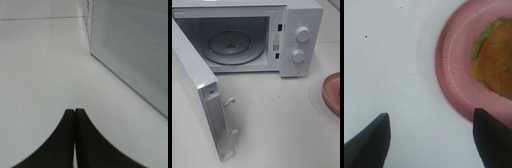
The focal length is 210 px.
Prompt: Checking: how far is the microwave door at column 138, row 63 from my camera right now?
A: 0.345 m B: 0.615 m
Response: A: 0.345 m

Prompt: Checking: how far is the spot at pixel column 161, row 16 from my camera right now?
A: 0.269 m B: 0.159 m
Response: A: 0.269 m

Prompt: Checking: how far is the spot at pixel column 54, row 136 from my camera right now?
A: 0.089 m B: 0.041 m
Response: A: 0.089 m

